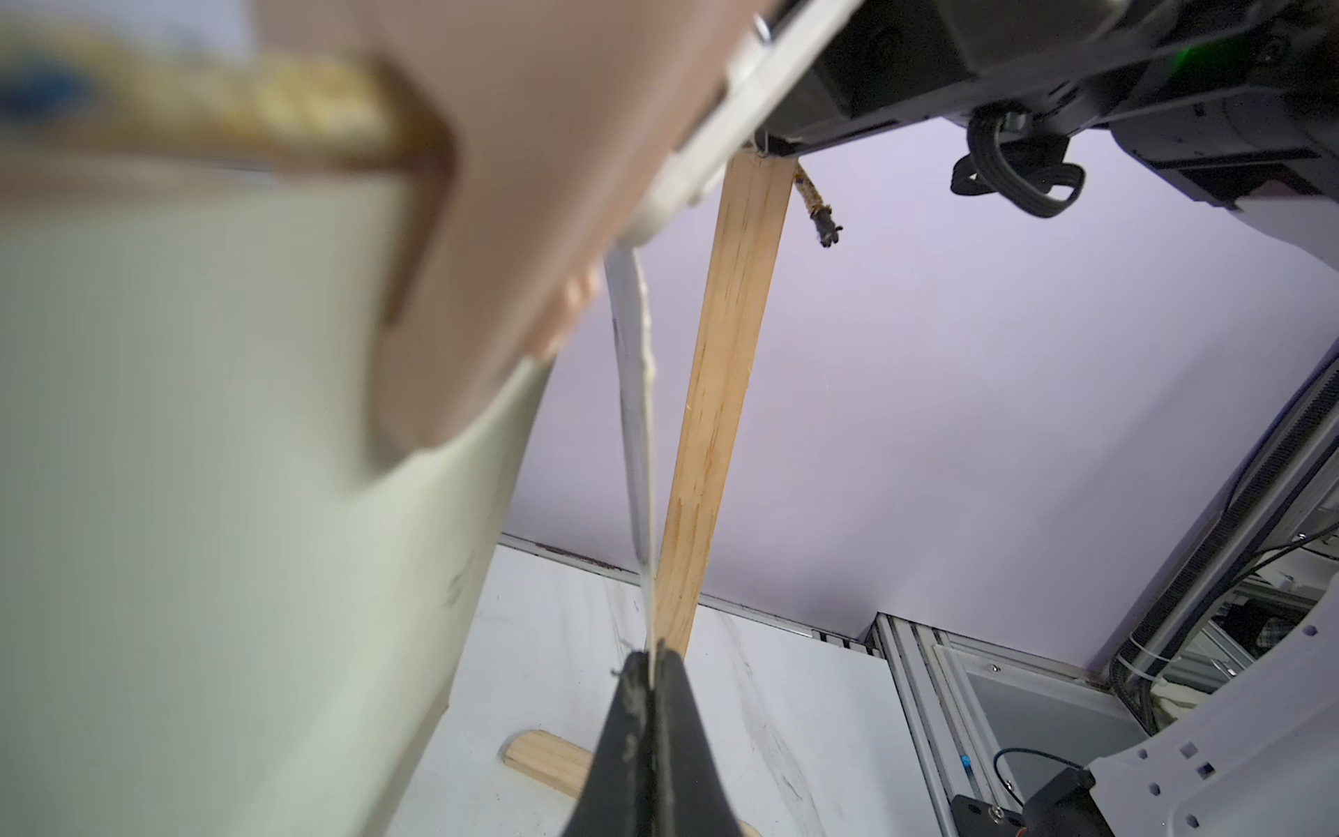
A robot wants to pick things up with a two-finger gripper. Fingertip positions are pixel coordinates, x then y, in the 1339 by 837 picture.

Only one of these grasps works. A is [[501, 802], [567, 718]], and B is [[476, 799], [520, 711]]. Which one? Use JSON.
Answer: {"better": "A", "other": "slips"}

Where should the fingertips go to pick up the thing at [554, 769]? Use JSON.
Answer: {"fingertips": [[529, 792], [559, 732]]}

